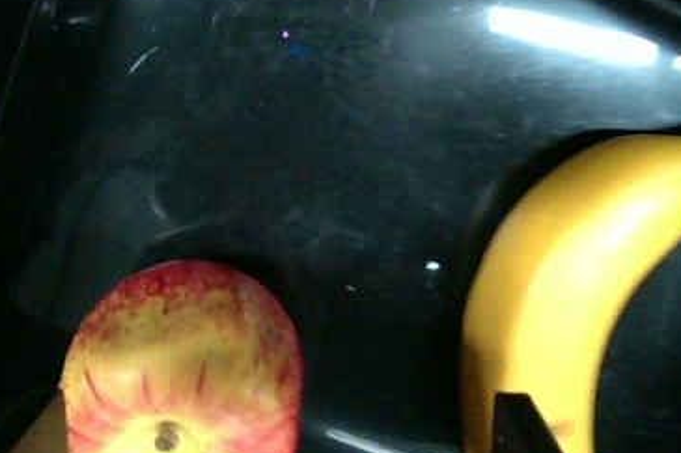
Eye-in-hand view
To approach the banana from its side facing toward the gripper, should you come in from the left or right, in the camera's view?
Options: left | right
left
If the banana were shoved sideways into the apple, which side of the banana would take the hit, left or right, as the camera sees it?
Options: left | right
left
If you covered the right half of this photo with your hand, would most of the apple still be visible?
Options: no | yes
yes
If you rotated this photo by 180 degrees, would the apple be the lower of the two, compared with the banana?
Options: no | yes
no
